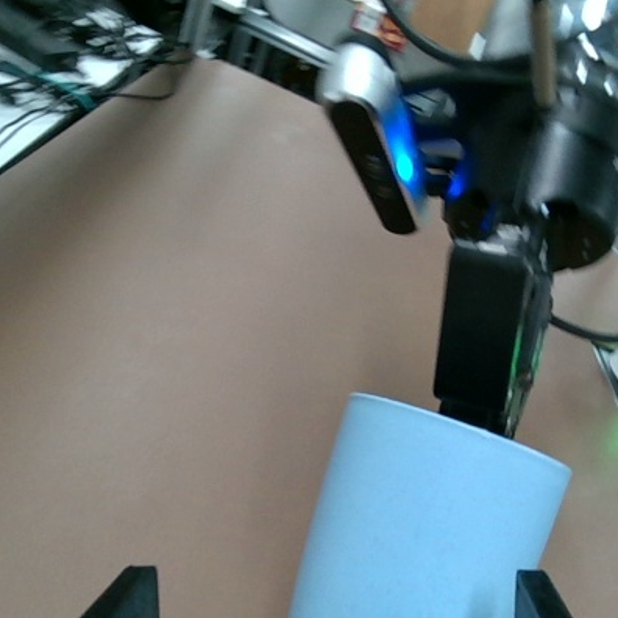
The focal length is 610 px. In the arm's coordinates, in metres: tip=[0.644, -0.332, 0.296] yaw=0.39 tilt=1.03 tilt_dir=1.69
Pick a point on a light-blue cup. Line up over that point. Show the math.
Light-blue cup: pixel (437, 507)
Where the gripper would land: (317, 610)
Error right in the image ≈ 0.019 m
Error up in the image ≈ 0.014 m
Image right, in the arm's axes = (cos(yaw), sin(yaw)) = (cos(0.39), sin(0.39)) = (0.925, 0.380)
Image up, in the arm's axes = (-sin(yaw), cos(yaw)) = (-0.380, 0.925)
Move = error right × image right + error up × image up = 0.019 × (0.925, 0.380) + 0.014 × (-0.380, 0.925) = (0.012, 0.020) m
Target = tip + move = (0.644, -0.332) + (0.012, 0.020) = (0.656, -0.312) m
Length of the move = √(0.012² + 0.020²) = 0.023 m
Lined up already (within 0.02 m)? 0.023 ≥ 0.02, so no
